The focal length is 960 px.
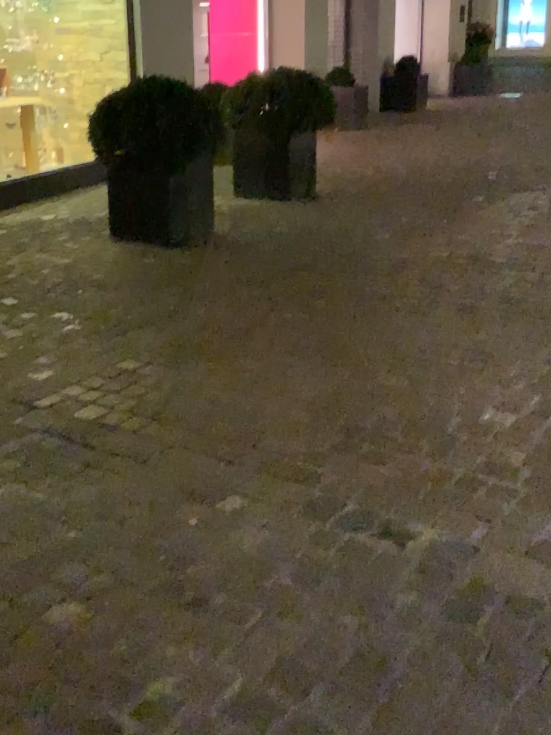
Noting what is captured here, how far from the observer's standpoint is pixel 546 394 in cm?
362

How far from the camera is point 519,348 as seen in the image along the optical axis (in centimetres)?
409

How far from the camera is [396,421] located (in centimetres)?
340

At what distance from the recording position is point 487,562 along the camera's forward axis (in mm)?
2555

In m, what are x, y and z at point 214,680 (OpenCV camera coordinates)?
(-0.13, 0.66, 2.10)

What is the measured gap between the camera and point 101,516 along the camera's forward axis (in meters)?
2.79

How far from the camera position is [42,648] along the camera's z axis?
2.19 metres

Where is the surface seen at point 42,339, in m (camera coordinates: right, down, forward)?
(-1.05, -0.12, 4.31)

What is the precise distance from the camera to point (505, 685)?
2.11m

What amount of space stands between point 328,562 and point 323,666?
0.43 metres

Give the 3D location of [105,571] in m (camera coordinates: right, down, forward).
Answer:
(-0.44, 0.52, 2.51)

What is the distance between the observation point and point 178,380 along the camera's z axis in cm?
382

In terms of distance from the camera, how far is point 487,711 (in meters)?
2.03
